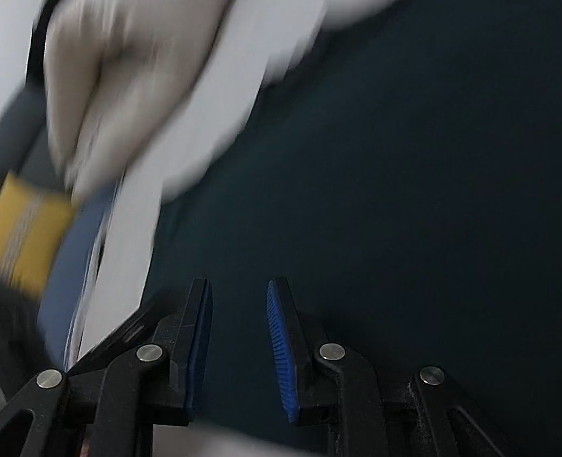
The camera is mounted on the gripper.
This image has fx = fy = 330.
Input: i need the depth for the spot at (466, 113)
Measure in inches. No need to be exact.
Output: about 4 inches
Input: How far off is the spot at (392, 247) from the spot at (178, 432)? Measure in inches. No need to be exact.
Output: about 7 inches
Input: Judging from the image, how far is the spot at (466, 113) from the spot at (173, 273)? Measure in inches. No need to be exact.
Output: about 11 inches
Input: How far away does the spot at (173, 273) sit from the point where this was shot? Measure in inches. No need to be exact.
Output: about 12 inches
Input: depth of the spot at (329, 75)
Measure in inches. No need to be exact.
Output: about 8 inches
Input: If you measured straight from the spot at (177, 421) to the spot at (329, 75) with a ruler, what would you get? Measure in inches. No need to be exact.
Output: about 8 inches
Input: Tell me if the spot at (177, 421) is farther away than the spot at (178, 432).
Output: nope
